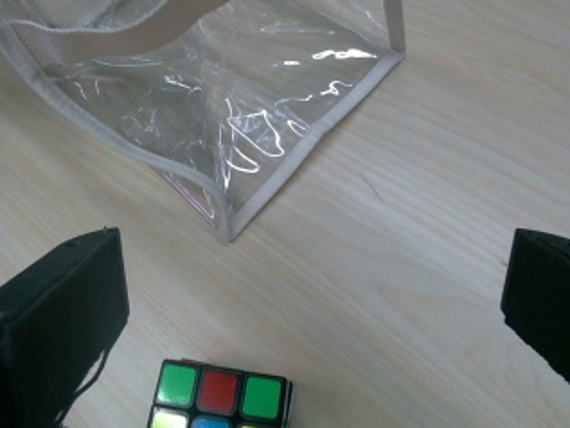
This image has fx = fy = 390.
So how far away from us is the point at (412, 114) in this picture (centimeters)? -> About 28.1 centimeters.
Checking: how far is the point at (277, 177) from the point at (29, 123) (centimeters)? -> About 20.7 centimeters.
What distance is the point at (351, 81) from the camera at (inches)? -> About 11.7 inches.
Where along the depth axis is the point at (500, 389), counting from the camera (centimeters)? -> About 20.6 centimeters.
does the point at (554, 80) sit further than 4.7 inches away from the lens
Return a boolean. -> True
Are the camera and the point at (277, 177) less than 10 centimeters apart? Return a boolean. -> False
